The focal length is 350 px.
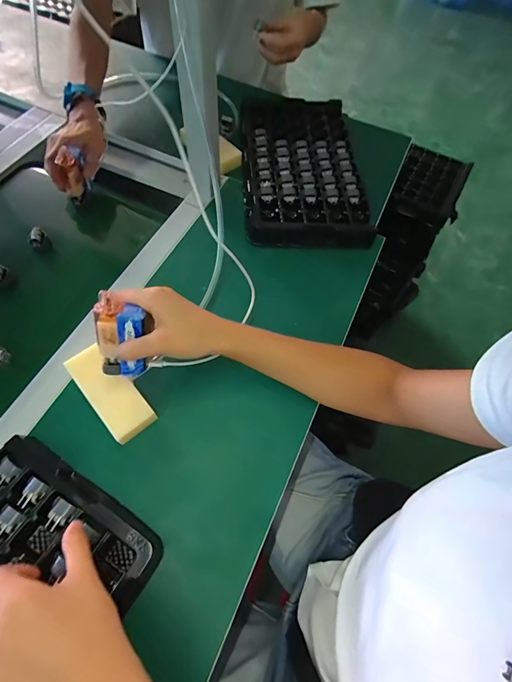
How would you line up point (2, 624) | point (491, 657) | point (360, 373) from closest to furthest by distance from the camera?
point (491, 657), point (2, 624), point (360, 373)

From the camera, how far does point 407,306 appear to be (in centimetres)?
127.8

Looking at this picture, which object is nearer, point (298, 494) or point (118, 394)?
point (118, 394)

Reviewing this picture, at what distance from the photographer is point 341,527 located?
0.495 metres

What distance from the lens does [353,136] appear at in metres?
0.791

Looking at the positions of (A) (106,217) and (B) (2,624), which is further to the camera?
(A) (106,217)

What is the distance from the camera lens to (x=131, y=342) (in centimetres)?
36.3

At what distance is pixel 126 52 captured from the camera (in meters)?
0.826

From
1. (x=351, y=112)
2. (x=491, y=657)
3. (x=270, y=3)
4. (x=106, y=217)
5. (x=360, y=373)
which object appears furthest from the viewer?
(x=351, y=112)

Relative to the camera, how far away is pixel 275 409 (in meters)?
0.436

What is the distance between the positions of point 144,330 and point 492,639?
0.353 metres

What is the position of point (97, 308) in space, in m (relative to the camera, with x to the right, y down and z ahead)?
(-0.162, -0.033, 0.358)

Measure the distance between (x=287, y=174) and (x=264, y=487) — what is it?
1.664 ft

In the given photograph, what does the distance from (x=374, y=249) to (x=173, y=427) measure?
16.50 inches

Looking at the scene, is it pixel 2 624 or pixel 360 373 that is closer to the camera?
pixel 2 624

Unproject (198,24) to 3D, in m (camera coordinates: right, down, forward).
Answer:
(-0.064, -0.352, 0.390)

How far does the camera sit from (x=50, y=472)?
36.5 cm

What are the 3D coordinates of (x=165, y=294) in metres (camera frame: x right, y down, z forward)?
(-0.097, -0.049, 0.376)

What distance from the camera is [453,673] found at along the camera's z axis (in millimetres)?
205

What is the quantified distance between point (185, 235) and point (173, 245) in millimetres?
26

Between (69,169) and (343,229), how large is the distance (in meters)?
0.431

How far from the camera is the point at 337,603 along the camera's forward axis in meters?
0.389

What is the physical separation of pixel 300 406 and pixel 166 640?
267mm
